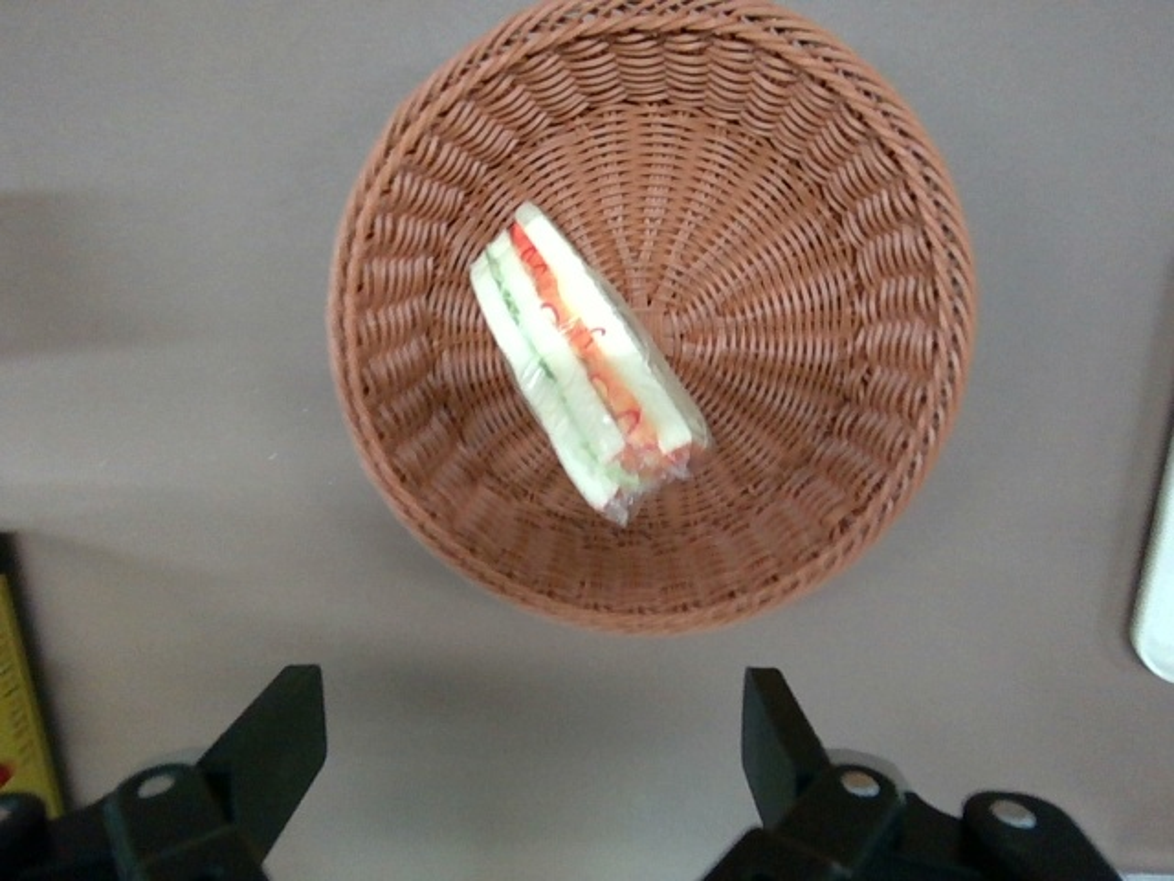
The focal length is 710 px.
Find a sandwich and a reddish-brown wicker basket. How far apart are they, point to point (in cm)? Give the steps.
Sandwich: at (587, 368), depth ≈ 28.0 cm
Reddish-brown wicker basket: at (826, 276), depth ≈ 35.0 cm
Offset across the image ≈ 12.9 cm
Depth offset = 35.0 - 28.0 = 7.0 cm
Straight-line distance = sqrt(offset across the image^2 + depth offset^2) = sqrt(12.9^2 + 7.0^2) = 14.7 cm
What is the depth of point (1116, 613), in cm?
40.8
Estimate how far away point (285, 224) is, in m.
0.370
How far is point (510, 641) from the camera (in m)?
0.433
